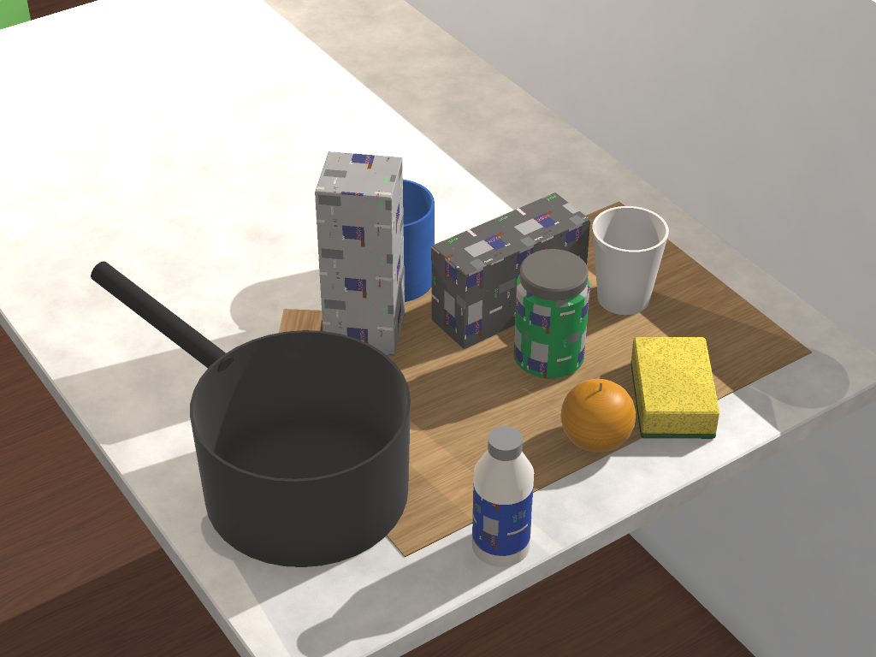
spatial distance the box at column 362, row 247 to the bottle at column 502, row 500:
0.32 m
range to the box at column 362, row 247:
1.59 m
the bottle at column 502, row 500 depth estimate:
1.40 m
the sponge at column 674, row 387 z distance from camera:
1.59 m
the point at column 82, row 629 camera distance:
2.40 m
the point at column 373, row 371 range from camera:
1.53 m
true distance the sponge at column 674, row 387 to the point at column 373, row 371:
0.30 m
